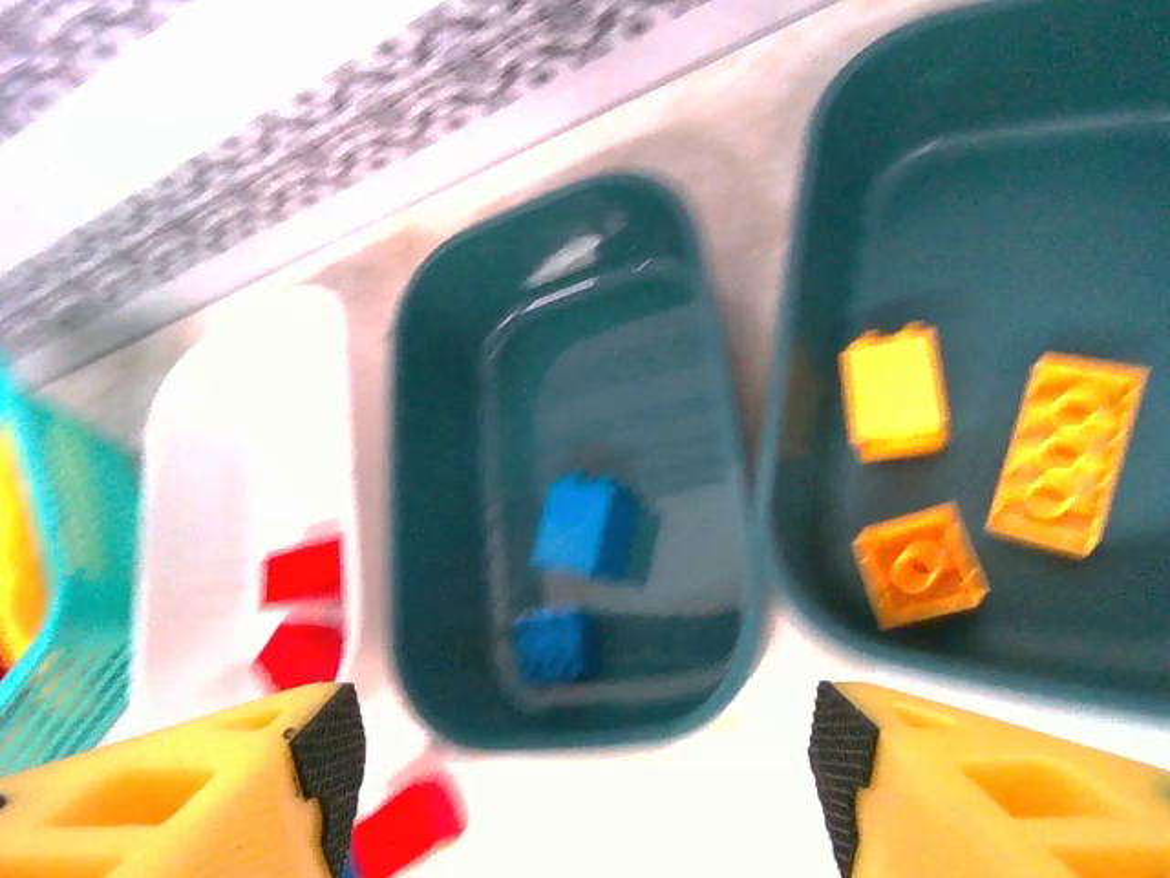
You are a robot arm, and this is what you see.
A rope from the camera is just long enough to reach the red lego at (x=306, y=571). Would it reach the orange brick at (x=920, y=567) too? Yes.
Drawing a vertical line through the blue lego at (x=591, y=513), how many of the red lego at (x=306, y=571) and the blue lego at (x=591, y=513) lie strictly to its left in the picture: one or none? One.
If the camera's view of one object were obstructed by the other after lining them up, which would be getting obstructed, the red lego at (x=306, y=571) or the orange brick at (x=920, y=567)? The red lego.
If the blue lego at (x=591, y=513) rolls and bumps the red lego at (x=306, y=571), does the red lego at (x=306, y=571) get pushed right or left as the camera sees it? Left.
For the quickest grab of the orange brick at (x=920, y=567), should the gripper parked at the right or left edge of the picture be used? Right.
